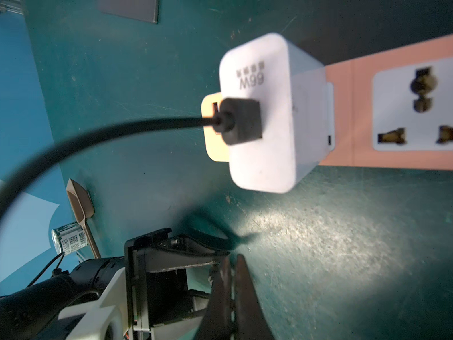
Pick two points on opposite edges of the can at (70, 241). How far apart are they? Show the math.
Actual span ≈ 7.1 cm
Endpoints: (65, 225), (73, 251)
Span in the image = √((73 − 65)² + (251 − 225)²) = 27 px
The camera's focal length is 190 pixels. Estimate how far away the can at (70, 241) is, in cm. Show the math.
Distance from the camera = focal length × actual span / span in the image = 190 × 7.1 / 27 = 50.0 cm
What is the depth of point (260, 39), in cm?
6.5
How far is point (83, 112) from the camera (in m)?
0.385
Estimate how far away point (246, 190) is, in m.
0.179
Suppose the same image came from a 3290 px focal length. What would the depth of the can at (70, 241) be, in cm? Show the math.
Distance from the camera = focal length × actual span / span in the image = 3290 × 7.1 / 27 = 865.1 cm
